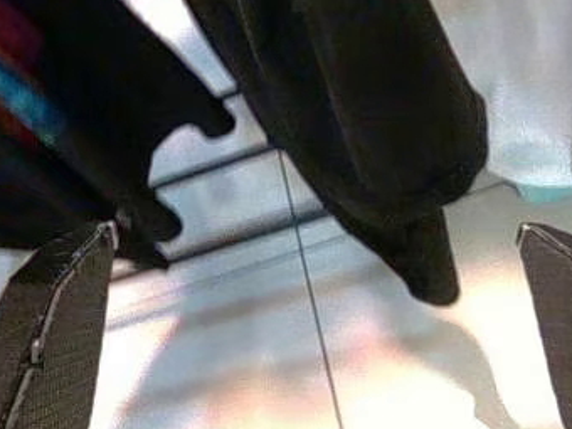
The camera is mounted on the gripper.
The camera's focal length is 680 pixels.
depth at pixel (121, 212) - 72 centimeters
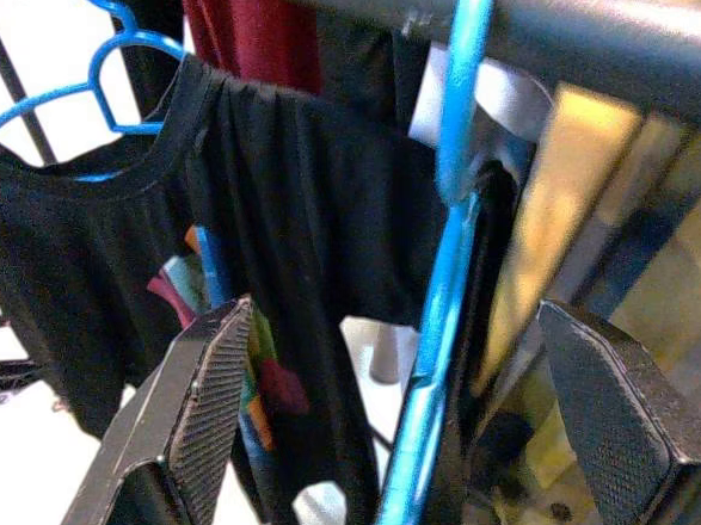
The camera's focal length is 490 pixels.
depth at pixel (65, 164) - 32 centimeters
